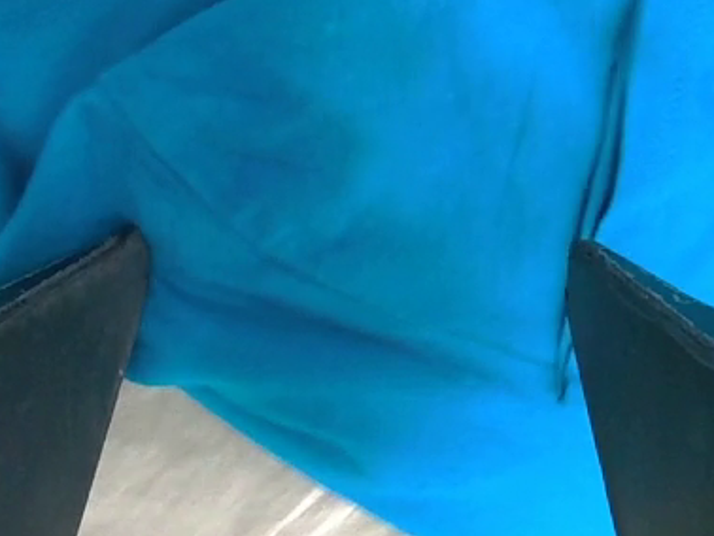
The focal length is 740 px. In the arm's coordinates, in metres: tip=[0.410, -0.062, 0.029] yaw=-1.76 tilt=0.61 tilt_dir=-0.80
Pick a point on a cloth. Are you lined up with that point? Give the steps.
Cloth: pixel (335, 21)
Spot straight below the gripper: (332, 223)
Error right in the image ≈ 0.002 m
Error up in the image ≈ 0.043 m
Image right, in the arm's axes = (cos(yaw), sin(yaw)) = (cos(-1.76), sin(-1.76)) = (-0.188, -0.982)
Image up, in the arm's axes = (-sin(yaw), cos(yaw)) = (0.982, -0.188)
Move = error right × image right + error up × image up = 0.002 × (-0.188, -0.982) + 0.043 × (0.982, -0.188) = (0.042, -0.010) m
New position = tip + move = (0.410, -0.062) + (0.042, -0.010) = (0.452, -0.072) m
Distance to move = √(0.042² + (-0.010)²) = 0.043 m
Lined up (within 0.02 m)? 0.043 ≥ 0.02, so no
